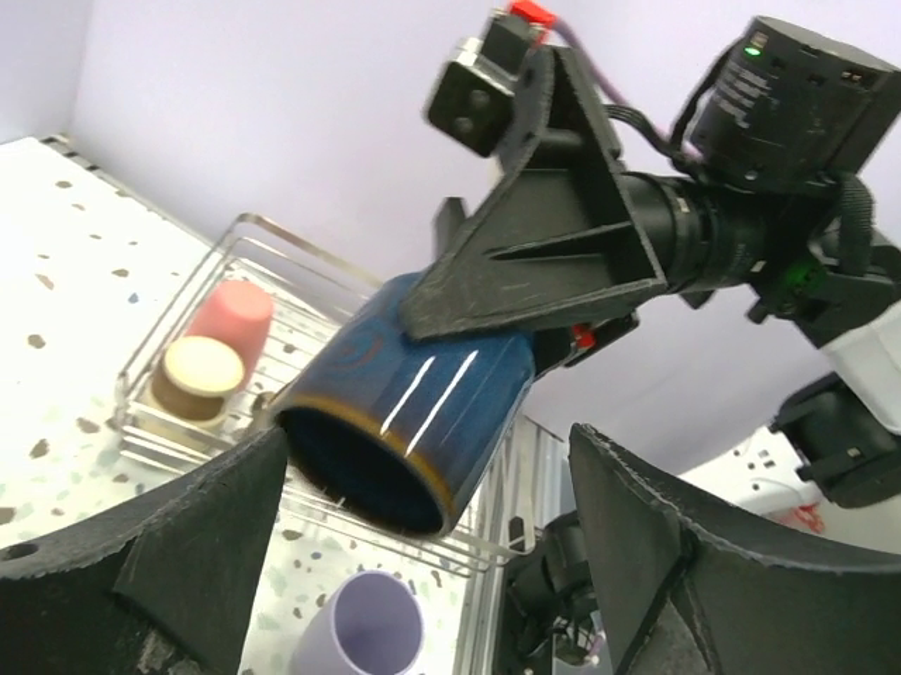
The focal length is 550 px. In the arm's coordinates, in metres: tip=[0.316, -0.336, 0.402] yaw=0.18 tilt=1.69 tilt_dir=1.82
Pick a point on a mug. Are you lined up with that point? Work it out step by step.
Mug: pixel (396, 422)
Spot straight below the gripper: (429, 432)
Gap right in the image: about -0.009 m
Gap up in the image: about 0.001 m
Image right, in the arm's axes = (cos(yaw), sin(yaw)) = (cos(0.18), sin(0.18)) = (0.984, 0.179)
Image up, in the arm's axes = (-sin(yaw), cos(yaw)) = (-0.179, 0.984)
Move = gap right * image right + gap up * image up = -0.009 * (0.984, 0.179) + 0.001 * (-0.179, 0.984) = (-0.009, -0.001) m
Goal = tip + move = (0.316, -0.336) + (-0.009, -0.001) = (0.307, -0.337) m
Distance to move = sqrt((-0.009)^2 + (-0.001)^2) = 0.009 m
Lined up (within 0.02 m)? 0.009 < 0.02, so yes
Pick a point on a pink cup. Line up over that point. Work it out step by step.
Pink cup: pixel (235, 312)
Spot straight below the gripper: (429, 432)
Gap right in the image: about -0.064 m
Gap up in the image: about 0.298 m
Image right, in the arm's axes = (cos(yaw), sin(yaw)) = (cos(0.18), sin(0.18)) = (0.984, 0.179)
Image up, in the arm's axes = (-sin(yaw), cos(yaw)) = (-0.179, 0.984)
Move = gap right * image right + gap up * image up = -0.064 * (0.984, 0.179) + 0.298 * (-0.179, 0.984) = (-0.116, 0.282) m
Goal = tip + move = (0.316, -0.336) + (-0.116, 0.282) = (0.200, -0.054) m
Distance to move = sqrt((-0.116)^2 + 0.282^2) = 0.305 m
Lined up to begin with (within 0.02 m)? 0.305 >= 0.02, so no
